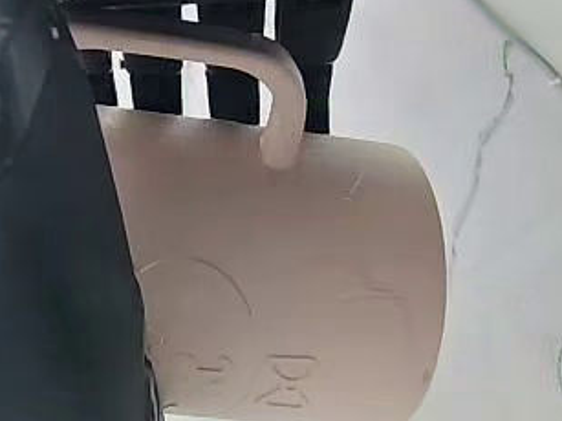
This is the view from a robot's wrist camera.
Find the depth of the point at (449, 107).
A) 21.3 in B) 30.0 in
B
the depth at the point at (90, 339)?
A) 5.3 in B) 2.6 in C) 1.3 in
B
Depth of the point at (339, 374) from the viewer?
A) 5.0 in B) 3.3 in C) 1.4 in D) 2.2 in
A
